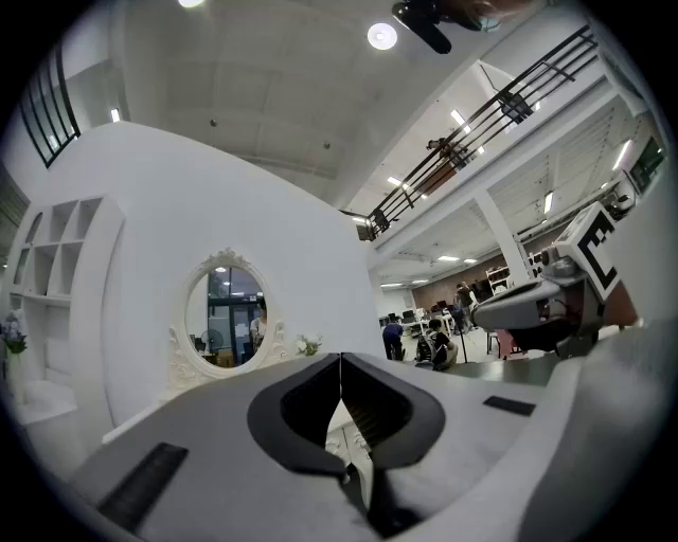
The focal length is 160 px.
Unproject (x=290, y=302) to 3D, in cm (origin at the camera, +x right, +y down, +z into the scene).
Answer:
(-30.9, 19.9, 97.9)

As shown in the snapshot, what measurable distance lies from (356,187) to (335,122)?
1979mm

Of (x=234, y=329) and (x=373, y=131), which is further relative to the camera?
(x=373, y=131)

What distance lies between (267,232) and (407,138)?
451.2cm

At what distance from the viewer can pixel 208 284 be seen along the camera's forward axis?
79.0 cm

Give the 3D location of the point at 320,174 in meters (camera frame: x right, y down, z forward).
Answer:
(-0.622, -3.169, 4.734)

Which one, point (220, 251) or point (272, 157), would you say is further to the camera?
point (272, 157)

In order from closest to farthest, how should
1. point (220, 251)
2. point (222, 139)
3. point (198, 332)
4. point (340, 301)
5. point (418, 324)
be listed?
point (198, 332) < point (220, 251) < point (340, 301) < point (222, 139) < point (418, 324)

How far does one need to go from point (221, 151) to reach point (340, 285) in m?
1.699

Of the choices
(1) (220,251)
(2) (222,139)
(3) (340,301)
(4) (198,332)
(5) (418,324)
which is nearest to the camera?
(4) (198,332)

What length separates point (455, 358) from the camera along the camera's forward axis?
90.77 inches

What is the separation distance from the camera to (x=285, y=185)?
131.4 cm

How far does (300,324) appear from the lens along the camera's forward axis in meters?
0.954

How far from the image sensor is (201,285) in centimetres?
77.0

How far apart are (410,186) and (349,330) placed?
134.68 inches

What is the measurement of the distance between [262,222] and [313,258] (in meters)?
0.463

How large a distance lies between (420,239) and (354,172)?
9.759 feet

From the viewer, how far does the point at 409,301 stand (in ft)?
18.803

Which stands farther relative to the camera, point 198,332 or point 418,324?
point 418,324

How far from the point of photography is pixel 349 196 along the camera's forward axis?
4.837 m

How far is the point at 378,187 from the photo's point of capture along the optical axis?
5086 millimetres

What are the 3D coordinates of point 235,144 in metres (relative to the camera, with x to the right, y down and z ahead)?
(-2.851, -3.487, 3.245)

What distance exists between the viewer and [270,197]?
1.193m
